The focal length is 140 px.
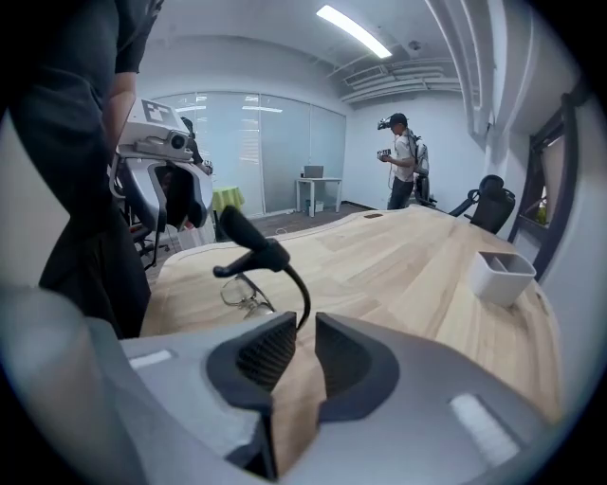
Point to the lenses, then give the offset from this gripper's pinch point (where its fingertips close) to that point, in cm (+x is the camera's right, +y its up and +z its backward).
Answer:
[241, 294], offset (-9.0, -2.7, -9.5)

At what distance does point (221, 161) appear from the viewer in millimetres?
2130

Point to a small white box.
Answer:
(500, 276)

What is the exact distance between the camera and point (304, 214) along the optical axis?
10.193 feet

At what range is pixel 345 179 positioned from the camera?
12.092ft

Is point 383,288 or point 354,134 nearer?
point 383,288

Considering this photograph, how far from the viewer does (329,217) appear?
2.941 metres

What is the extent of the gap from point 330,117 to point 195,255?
390.7cm

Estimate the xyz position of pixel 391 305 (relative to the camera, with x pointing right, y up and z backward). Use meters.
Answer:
(0.127, -0.094, -0.181)

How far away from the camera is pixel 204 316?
15.7cm

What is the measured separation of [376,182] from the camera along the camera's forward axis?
3036mm

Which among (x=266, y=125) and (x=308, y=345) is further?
(x=266, y=125)

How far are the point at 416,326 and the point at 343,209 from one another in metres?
3.562

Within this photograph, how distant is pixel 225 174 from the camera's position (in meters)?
2.260

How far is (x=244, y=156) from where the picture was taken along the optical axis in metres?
2.289

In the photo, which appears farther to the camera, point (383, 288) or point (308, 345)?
point (383, 288)

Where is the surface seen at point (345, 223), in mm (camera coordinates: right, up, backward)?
(140, 64, -476)

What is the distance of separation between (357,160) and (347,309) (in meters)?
3.936

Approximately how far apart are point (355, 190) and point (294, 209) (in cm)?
172.0
